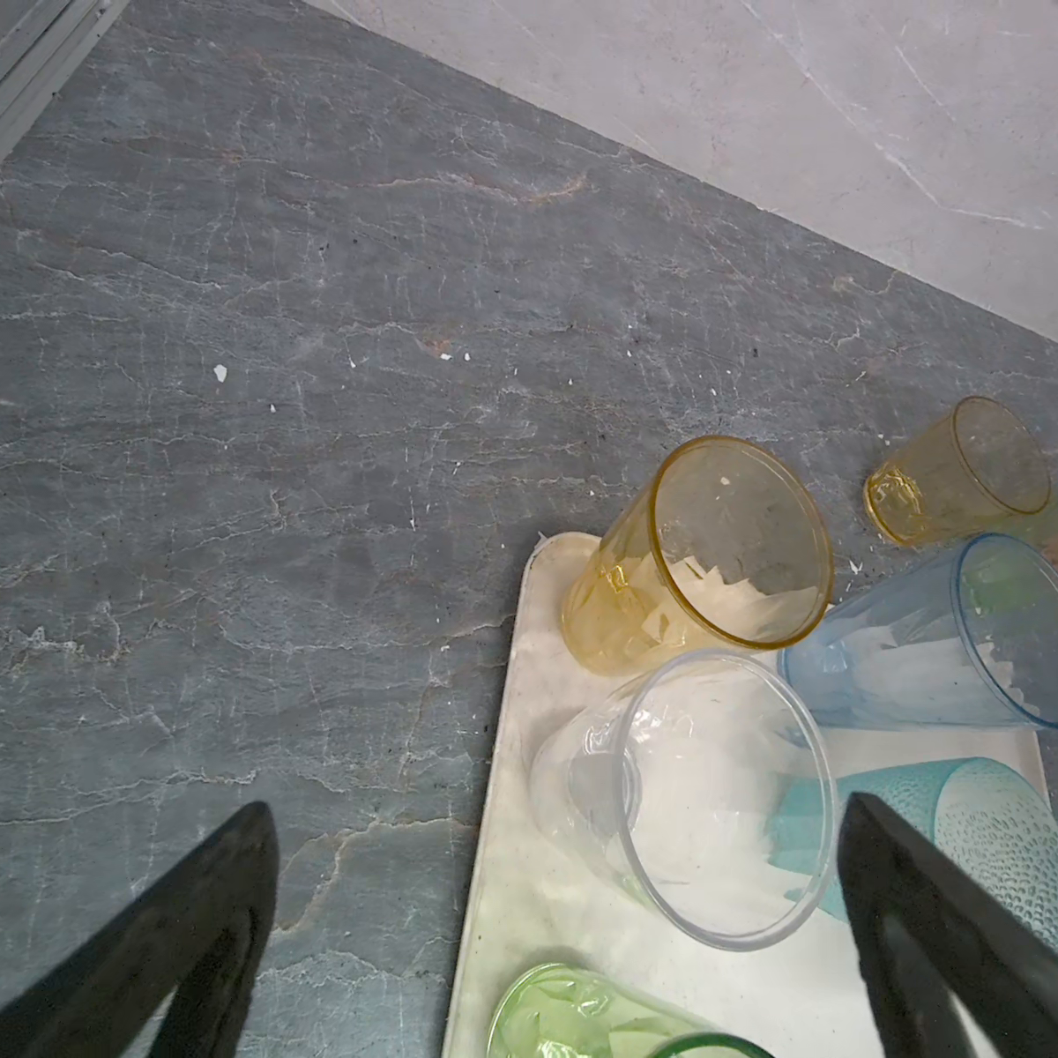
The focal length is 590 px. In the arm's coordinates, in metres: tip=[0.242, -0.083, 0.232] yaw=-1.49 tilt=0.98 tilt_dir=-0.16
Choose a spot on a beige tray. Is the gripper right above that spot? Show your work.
Beige tray: pixel (784, 994)
Spot straight below the gripper: (405, 834)
Offset right in the picture ≈ 0.200 m
Offset up in the picture ≈ -0.070 m
Picture right, in the arm's axes = (cos(yaw), sin(yaw)) = (cos(-1.49), sin(-1.49)) = (0.081, -0.997)
Picture up, in the arm's axes = (-sin(yaw), cos(yaw)) = (0.997, 0.081)
Move = offset right × picture right + offset up × picture up = 0.200 × (0.081, -0.997) + (-0.070) × (0.997, 0.081) = (-0.054, -0.205) m
New position = tip + move = (0.242, -0.083) + (-0.054, -0.205) = (0.188, -0.288) m
Length of the move = √((-0.054)² + (-0.205)²) = 0.212 m
Lined up (within 0.02 m)? 0.212 ≥ 0.02, so no
